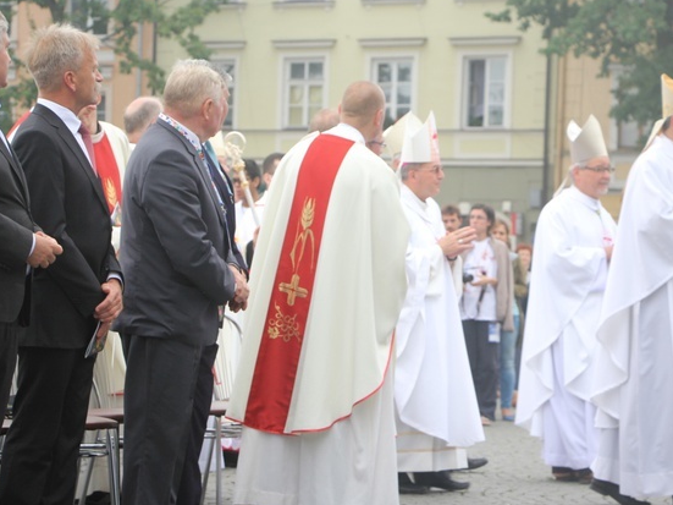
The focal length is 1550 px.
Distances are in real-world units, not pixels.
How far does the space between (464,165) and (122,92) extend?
9822 mm

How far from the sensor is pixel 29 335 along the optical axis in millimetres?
5933

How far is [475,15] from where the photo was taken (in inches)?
1538

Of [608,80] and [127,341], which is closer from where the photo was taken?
[127,341]

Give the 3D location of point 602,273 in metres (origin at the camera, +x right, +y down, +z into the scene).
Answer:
(1.78, 0.14, 10.41)

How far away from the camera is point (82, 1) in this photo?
34.8 metres

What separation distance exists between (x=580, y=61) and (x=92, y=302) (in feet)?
109

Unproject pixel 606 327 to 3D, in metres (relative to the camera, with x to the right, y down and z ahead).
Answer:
(1.54, 0.43, 8.90)

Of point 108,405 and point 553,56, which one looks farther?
point 553,56

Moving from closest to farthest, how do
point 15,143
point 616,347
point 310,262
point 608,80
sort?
point 15,143, point 310,262, point 616,347, point 608,80

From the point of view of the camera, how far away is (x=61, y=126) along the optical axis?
239 inches

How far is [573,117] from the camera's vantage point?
38492 mm

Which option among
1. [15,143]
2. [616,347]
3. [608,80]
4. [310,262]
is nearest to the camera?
[15,143]

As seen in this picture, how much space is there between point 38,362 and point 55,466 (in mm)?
486

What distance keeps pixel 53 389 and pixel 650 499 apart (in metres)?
4.22

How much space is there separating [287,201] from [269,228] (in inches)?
6.7

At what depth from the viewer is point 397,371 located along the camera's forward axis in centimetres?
914

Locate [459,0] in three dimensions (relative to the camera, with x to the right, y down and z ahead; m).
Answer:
(3.10, -6.31, 38.99)

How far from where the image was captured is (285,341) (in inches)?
289

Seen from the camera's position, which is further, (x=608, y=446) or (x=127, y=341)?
(x=608, y=446)

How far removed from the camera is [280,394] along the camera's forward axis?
727 centimetres

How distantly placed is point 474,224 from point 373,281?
338 inches

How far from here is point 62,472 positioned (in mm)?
6231
